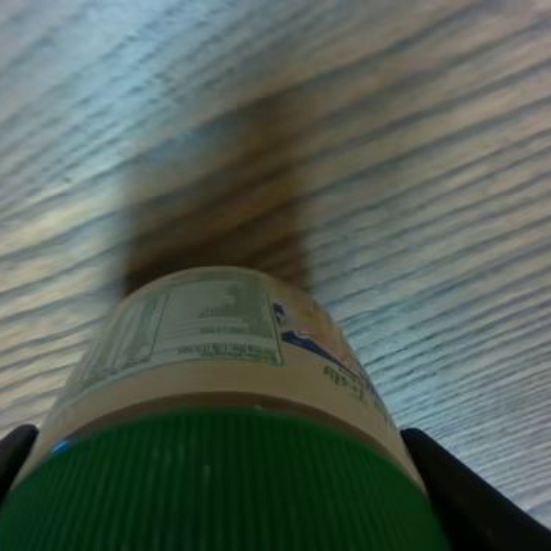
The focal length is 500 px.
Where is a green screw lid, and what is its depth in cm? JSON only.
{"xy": [198, 476], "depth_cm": 5.7}
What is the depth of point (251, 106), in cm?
12.3
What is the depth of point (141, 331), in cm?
8.9
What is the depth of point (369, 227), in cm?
13.4
